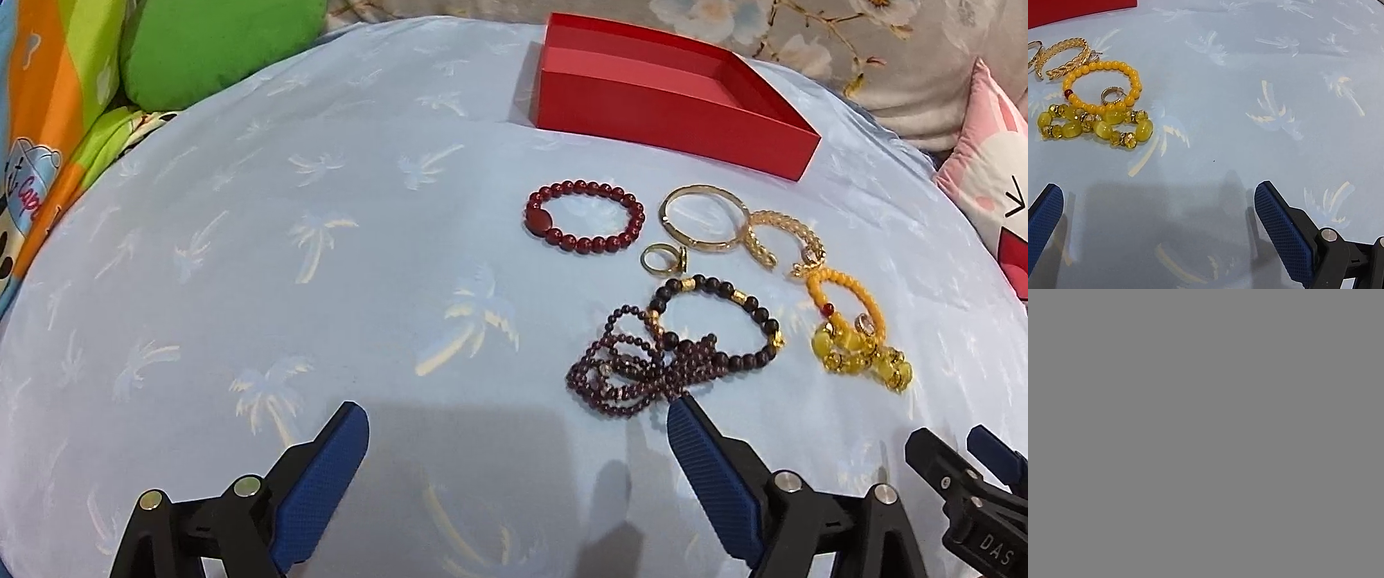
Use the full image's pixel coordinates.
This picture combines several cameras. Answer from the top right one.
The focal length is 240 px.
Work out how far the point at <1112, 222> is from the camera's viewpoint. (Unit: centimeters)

Looks like 11.7cm.

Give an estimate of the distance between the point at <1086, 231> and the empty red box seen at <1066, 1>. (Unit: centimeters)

My estimate is 25.5cm.

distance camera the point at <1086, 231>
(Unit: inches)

4.4in or so.

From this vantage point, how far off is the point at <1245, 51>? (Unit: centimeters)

It's 20.7cm away.

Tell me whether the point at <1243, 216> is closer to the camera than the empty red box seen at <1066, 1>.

yes

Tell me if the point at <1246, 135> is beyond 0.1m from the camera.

yes

